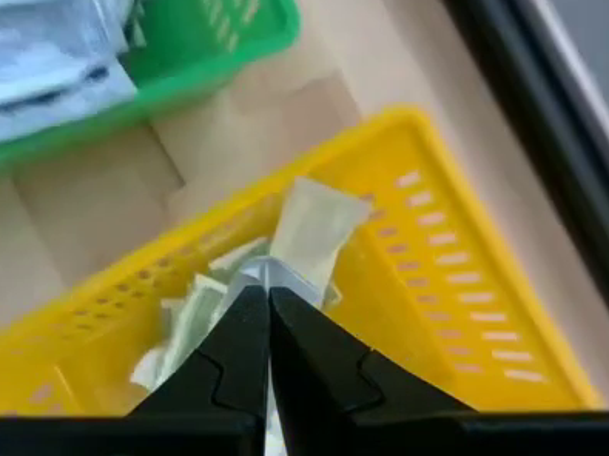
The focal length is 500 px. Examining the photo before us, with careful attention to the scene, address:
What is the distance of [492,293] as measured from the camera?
0.515ft

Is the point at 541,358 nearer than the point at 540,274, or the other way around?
the point at 541,358

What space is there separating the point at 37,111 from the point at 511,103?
181mm

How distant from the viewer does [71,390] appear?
0.17m

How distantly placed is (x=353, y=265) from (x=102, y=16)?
0.12 m

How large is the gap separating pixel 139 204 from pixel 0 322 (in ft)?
0.21

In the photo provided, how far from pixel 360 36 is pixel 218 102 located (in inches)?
2.51

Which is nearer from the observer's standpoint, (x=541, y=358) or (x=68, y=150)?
(x=541, y=358)

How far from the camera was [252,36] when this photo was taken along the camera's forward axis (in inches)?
6.02

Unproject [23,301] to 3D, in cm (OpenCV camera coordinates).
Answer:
(-10.1, 2.6, 16.8)

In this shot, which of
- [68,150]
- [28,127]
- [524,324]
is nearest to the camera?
[28,127]

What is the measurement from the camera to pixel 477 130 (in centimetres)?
21.4

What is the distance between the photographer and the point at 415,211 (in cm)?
16.6

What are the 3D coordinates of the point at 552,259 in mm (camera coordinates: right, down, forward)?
(99, 13, 217)

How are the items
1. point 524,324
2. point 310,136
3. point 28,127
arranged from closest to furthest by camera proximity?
1. point 28,127
2. point 524,324
3. point 310,136

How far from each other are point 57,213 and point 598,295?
0.22 m

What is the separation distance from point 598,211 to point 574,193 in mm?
11

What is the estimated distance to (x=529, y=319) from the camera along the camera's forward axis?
0.493 feet

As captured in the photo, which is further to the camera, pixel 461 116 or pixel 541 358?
pixel 461 116

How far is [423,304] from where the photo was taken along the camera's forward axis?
0.625 feet

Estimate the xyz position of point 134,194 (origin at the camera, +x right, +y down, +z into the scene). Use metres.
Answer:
(-0.063, -0.012, 0.180)

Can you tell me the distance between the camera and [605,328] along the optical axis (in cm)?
22.0

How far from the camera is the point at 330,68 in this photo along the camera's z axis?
20.2 cm
